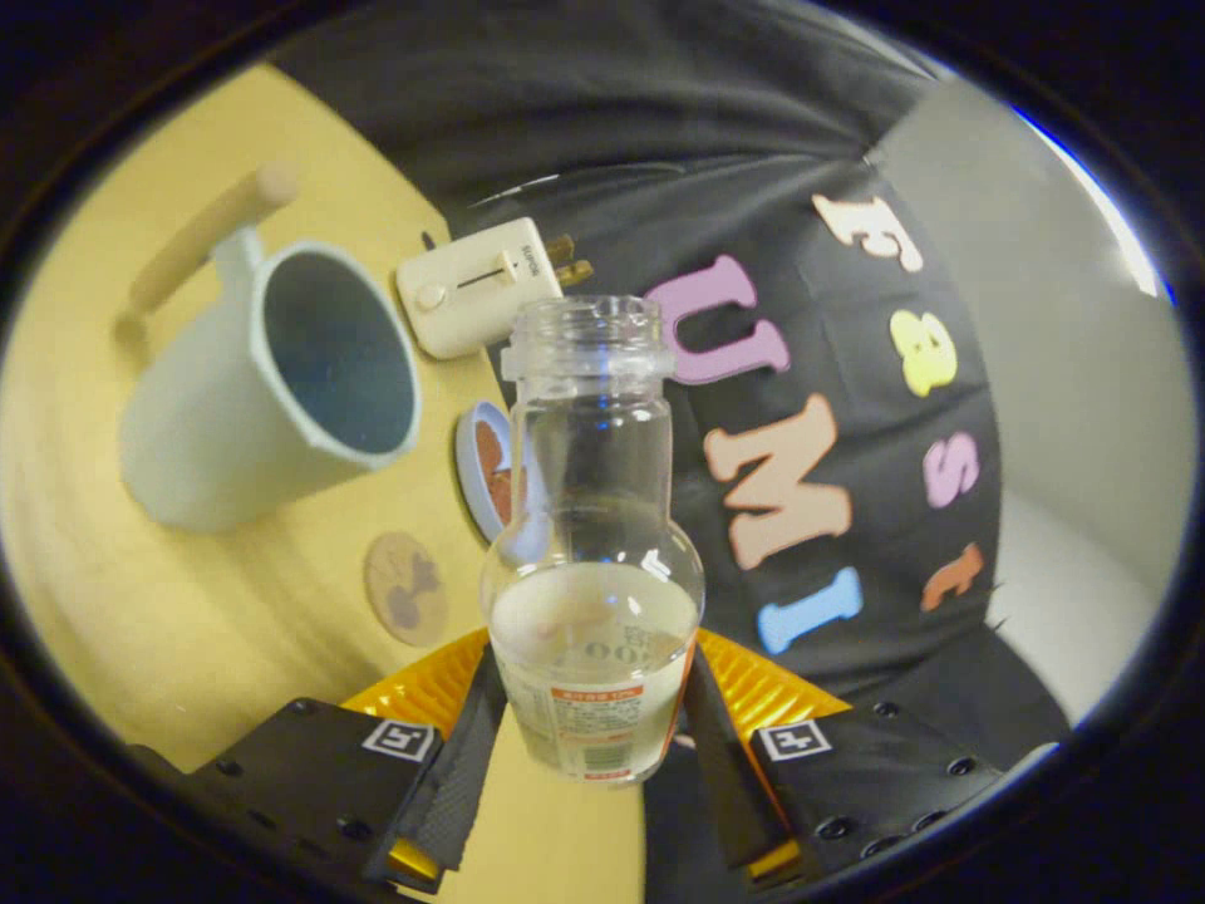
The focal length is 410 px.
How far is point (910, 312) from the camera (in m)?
0.890
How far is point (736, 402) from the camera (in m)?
0.869
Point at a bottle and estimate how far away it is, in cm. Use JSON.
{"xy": [594, 569], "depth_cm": 9.5}
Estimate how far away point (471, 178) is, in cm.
67.2
